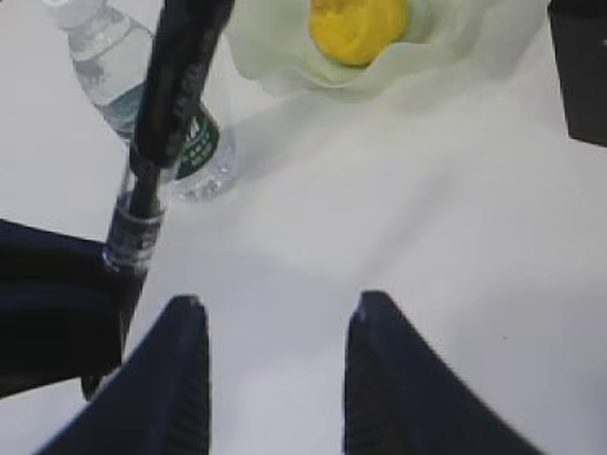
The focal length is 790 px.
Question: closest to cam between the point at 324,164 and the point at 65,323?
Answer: the point at 65,323

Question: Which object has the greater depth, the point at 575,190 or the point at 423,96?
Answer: the point at 423,96

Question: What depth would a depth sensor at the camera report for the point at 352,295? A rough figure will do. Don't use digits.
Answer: forty-eight centimetres

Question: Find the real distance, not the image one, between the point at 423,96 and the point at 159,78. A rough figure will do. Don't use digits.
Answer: thirty-nine centimetres

